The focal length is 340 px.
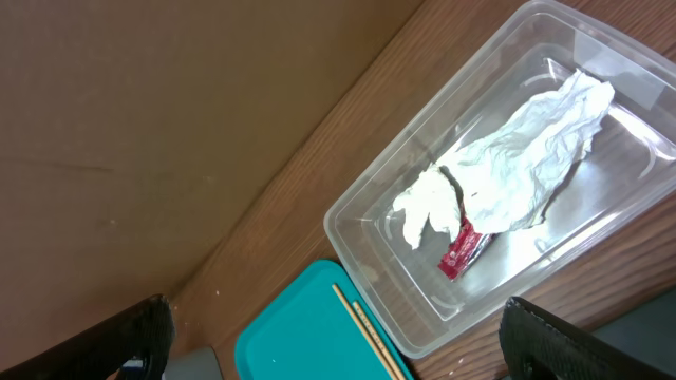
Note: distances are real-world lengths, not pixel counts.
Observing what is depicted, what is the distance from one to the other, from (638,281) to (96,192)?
0.617m

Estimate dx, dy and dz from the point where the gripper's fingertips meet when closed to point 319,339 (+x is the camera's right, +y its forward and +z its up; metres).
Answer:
(-0.024, 0.434, -0.198)

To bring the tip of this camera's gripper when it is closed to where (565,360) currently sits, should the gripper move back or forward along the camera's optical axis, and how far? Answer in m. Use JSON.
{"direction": "back", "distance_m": 0.026}

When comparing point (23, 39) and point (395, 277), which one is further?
point (395, 277)

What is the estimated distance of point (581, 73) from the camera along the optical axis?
337 mm

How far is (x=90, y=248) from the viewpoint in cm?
52.4

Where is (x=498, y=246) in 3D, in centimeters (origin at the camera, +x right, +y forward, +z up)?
(18.7, 39.1, -6.6)

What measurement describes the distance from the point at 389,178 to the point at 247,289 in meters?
0.371

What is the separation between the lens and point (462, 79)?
33.6 cm

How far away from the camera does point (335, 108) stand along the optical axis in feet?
1.833

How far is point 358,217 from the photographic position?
468 mm

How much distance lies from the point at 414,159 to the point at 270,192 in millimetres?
297

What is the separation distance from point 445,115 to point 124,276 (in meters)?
0.616

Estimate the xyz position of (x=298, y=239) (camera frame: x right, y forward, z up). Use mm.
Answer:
(-62, 578, -85)

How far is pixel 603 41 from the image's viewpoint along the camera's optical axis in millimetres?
276

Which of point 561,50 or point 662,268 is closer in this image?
point 662,268

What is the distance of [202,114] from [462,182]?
336mm

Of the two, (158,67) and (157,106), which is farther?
(157,106)

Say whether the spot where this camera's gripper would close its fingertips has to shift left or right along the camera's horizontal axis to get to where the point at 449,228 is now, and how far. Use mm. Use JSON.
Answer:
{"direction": "right", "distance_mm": 130}

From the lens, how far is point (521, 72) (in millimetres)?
387

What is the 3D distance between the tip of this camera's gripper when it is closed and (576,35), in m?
0.341

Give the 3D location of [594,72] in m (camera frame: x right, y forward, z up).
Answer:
(0.254, 0.332, 0.114)

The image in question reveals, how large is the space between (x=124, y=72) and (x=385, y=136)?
1.078 feet

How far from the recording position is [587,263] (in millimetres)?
339

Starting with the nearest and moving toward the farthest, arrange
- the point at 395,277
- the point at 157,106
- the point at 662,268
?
the point at 662,268, the point at 157,106, the point at 395,277

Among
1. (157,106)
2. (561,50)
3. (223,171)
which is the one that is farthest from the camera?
(223,171)

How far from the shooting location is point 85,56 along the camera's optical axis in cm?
32.2
